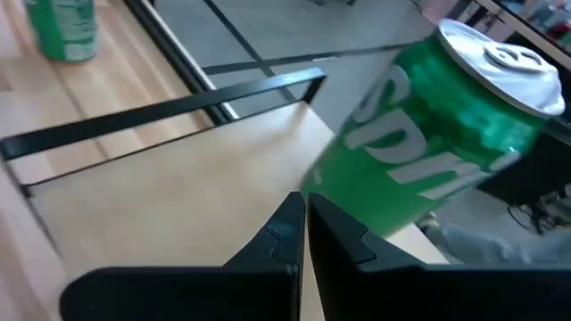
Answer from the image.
**What forward advance puts the fingertips level with the green soda can at 444,123?**
15 mm

**Left/right offset of the green soda can at 444,123 with respect to the end effector?**
52 mm right

